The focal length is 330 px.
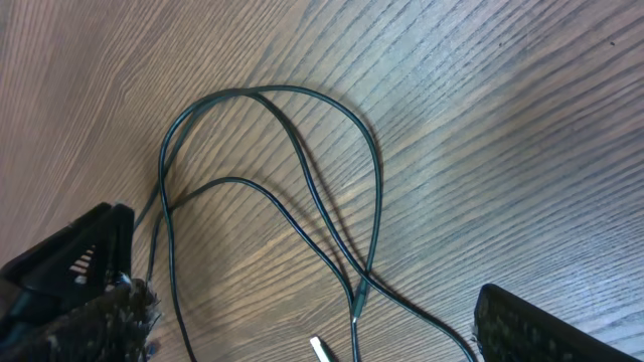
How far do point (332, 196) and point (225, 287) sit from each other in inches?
6.49

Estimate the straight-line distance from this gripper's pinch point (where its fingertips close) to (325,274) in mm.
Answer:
194

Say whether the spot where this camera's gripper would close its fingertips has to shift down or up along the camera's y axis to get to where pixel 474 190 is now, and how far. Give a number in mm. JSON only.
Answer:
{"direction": "up", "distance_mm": 28}

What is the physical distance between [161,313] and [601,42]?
473 mm

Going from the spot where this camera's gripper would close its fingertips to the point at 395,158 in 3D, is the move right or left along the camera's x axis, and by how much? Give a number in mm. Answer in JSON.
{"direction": "right", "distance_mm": 55}

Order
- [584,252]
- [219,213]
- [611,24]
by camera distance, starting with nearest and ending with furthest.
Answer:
[611,24] → [584,252] → [219,213]

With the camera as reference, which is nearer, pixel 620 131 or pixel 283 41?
pixel 620 131

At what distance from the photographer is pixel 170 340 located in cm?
40.5

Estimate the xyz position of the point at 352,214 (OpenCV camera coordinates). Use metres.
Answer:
(0.026, 0.027, 0.257)

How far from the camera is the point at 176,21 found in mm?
271

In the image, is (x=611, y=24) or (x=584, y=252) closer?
(x=611, y=24)

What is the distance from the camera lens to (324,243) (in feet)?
0.901

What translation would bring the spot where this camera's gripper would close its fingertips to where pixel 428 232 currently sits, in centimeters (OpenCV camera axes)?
(7.9, 0.4, 14.2)

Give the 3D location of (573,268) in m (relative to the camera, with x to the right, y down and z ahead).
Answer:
(0.162, 0.057, 0.206)

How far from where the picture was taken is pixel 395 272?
10.08 inches

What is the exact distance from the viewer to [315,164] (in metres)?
0.257

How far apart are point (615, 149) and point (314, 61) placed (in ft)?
0.623

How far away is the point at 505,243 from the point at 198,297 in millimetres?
308

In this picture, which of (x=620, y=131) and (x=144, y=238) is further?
(x=144, y=238)

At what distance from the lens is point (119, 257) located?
0.260 m

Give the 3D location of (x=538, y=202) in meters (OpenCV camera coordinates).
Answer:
(0.138, 0.014, 0.203)

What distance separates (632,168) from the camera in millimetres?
180

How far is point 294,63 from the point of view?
241mm

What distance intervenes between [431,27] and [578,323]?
21.5 centimetres

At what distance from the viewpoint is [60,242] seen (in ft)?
0.780

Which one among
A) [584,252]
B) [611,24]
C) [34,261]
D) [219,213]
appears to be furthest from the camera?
[219,213]

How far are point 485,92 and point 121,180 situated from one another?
36.1 cm
